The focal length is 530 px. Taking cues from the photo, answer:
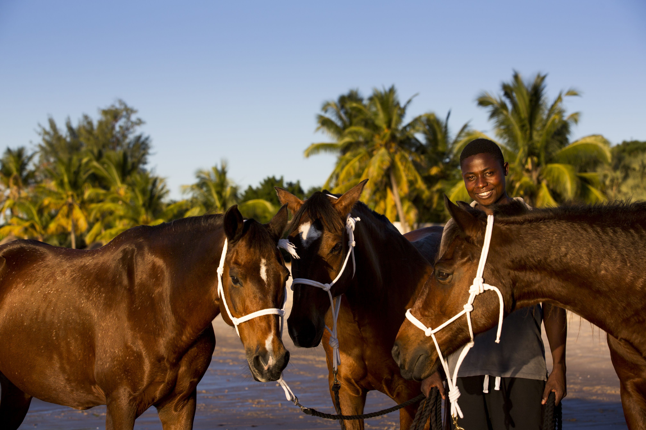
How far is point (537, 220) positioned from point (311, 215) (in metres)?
1.36

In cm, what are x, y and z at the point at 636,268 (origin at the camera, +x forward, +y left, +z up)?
(222, -130, -22)

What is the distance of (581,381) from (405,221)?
2129cm

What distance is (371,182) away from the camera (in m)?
27.3

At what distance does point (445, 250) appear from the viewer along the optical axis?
2510 millimetres

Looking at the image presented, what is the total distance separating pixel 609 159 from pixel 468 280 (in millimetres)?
22067

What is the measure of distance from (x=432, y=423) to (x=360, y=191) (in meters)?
1.46

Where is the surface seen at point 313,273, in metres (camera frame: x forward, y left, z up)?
(3.15, 0.05, -0.35)

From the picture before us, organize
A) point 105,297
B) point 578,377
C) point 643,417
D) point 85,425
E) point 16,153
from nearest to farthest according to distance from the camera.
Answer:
point 643,417 < point 105,297 < point 85,425 < point 578,377 < point 16,153

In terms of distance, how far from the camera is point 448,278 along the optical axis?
7.97 feet

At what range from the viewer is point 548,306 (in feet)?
9.69

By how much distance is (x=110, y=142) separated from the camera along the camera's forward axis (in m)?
52.0

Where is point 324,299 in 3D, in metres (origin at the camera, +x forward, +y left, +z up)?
(3.16, -0.01, -0.50)

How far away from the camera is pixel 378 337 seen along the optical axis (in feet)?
11.6

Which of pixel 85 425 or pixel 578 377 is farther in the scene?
pixel 578 377

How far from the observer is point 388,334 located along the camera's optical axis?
3553mm

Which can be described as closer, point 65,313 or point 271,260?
point 271,260

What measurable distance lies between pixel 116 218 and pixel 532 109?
22638 millimetres

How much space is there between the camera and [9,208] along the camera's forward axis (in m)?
37.1

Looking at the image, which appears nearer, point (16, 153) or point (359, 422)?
point (359, 422)

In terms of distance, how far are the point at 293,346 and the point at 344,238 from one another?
27.6 ft

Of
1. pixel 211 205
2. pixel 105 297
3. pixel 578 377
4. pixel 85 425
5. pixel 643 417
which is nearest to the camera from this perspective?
pixel 643 417

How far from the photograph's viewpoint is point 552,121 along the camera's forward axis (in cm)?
2275
